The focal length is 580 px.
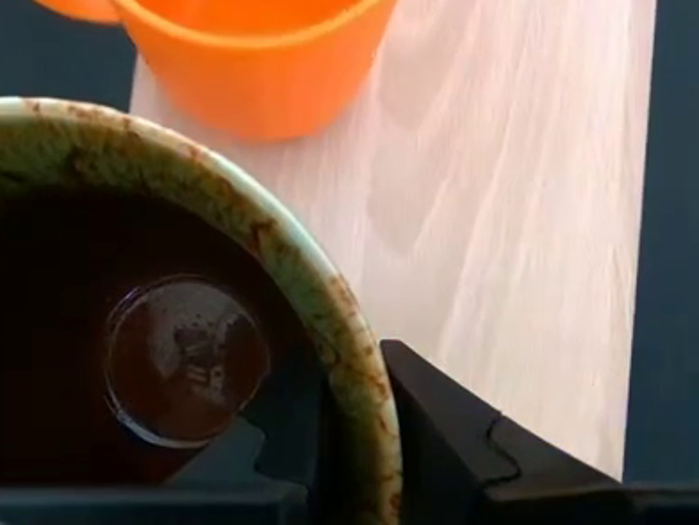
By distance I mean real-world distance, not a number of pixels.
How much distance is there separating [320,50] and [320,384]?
10.1 cm

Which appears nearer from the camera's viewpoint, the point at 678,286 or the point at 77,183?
the point at 77,183

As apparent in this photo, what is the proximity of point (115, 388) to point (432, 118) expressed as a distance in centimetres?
16.4

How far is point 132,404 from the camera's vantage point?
15.5 centimetres

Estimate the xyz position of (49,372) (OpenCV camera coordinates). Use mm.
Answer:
(-77, 28, 139)

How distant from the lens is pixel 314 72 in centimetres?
16.6

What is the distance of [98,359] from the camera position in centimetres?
15.2

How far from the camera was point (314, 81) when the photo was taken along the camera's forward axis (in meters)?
0.173

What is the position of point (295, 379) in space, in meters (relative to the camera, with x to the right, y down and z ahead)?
(-0.008, 0.017, 0.085)

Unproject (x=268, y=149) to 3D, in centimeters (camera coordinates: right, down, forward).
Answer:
(-3.4, -4.6, 23.3)

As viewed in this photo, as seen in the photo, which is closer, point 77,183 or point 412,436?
point 412,436

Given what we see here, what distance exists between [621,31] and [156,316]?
225mm

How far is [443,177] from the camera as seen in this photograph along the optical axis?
0.243 metres

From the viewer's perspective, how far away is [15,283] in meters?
0.124

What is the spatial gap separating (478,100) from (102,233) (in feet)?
0.568

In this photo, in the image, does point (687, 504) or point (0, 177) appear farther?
point (0, 177)

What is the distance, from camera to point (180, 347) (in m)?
0.156

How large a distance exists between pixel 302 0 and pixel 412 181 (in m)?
0.086

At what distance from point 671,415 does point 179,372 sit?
217mm

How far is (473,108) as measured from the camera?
24.6cm

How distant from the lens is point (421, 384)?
0.281 ft

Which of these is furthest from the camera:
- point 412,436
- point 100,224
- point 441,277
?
point 441,277

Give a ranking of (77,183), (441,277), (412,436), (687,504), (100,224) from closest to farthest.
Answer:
1. (687,504)
2. (412,436)
3. (77,183)
4. (100,224)
5. (441,277)
